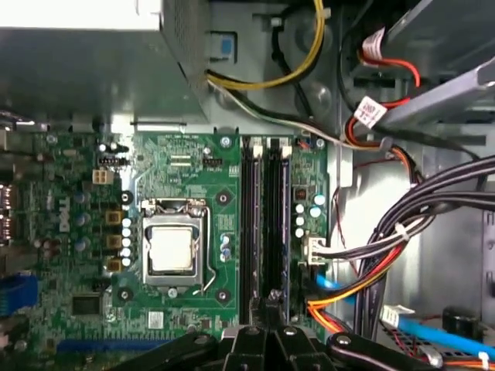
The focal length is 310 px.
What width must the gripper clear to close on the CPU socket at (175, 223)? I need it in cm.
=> ~4.8cm
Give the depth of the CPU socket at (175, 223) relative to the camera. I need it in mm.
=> ~231mm
